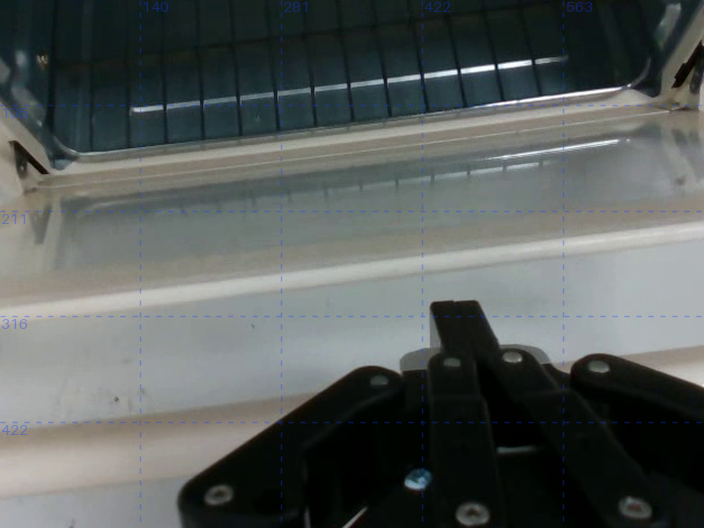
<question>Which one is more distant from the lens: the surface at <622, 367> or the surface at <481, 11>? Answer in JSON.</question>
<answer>{"estimate": "surface at <481, 11>"}</answer>
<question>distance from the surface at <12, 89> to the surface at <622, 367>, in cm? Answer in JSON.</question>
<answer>{"estimate_cm": 36.7}</answer>
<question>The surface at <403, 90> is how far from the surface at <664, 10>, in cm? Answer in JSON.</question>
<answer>{"estimate_cm": 15.4}</answer>
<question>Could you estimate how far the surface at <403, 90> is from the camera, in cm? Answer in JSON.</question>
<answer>{"estimate_cm": 43.4}</answer>
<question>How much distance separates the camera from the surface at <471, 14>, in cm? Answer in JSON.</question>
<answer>{"estimate_cm": 44.2}</answer>
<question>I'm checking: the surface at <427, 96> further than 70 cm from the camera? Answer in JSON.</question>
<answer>{"estimate": false}</answer>
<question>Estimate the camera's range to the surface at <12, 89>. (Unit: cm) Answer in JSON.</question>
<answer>{"estimate_cm": 38.7}</answer>
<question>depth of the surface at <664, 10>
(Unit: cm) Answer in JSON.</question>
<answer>{"estimate_cm": 38.4}</answer>
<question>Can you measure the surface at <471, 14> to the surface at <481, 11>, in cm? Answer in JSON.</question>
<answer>{"estimate_cm": 0.7}</answer>
